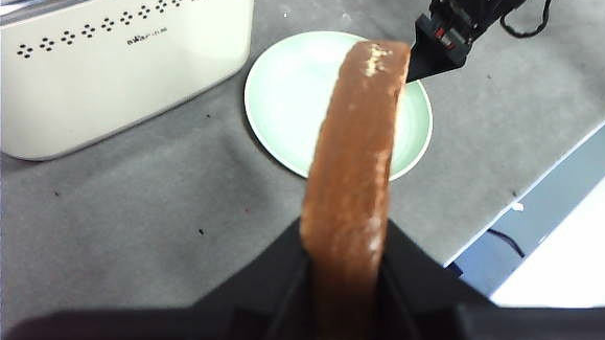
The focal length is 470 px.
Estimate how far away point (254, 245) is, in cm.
41.9
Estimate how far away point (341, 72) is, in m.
0.113
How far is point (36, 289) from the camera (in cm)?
36.5
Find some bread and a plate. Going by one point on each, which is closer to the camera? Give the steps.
Bread: pixel (345, 208), depth ≈ 8.9 cm
Plate: pixel (291, 80), depth ≈ 52.8 cm
Depths: 8.9 < 52.8
Closer to the camera: bread
